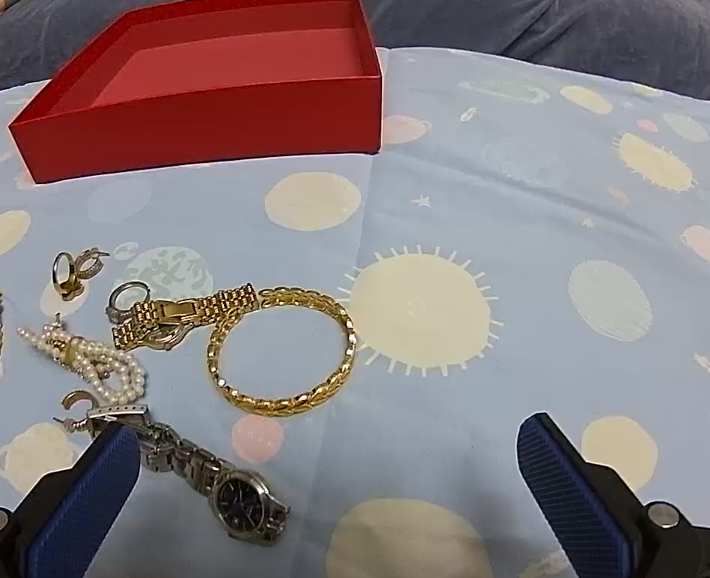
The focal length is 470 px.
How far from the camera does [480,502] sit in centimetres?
14.2

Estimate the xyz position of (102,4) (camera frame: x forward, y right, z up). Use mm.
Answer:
(692, -491, 565)

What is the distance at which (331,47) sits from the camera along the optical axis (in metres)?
0.38

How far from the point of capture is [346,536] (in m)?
0.14

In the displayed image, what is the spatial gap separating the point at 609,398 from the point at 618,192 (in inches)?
5.75

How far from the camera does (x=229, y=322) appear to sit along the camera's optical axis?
0.19 meters

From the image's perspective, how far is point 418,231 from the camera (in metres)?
0.23

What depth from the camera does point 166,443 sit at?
14.8cm

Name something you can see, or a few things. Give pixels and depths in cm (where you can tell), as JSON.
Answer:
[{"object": "spotted blue cloth", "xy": [589, 246], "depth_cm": 22.1}, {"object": "gold bangle", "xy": [283, 352]}, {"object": "silver watch", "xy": [219, 485], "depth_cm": 13.7}, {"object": "pearl strand", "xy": [95, 361]}, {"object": "empty red box", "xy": [204, 125], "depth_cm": 24.6}, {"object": "gold link bracelet", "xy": [189, 314]}]

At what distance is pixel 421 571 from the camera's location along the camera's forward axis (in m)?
0.13

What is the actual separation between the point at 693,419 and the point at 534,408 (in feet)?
0.26

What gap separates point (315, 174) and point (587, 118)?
8.69 inches

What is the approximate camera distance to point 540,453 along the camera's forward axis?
9.9 cm

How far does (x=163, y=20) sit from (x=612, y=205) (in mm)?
435

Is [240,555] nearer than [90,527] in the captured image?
No

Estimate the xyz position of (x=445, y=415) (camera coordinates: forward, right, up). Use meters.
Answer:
(0.164, 0.034, -0.046)

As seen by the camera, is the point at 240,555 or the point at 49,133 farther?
the point at 49,133
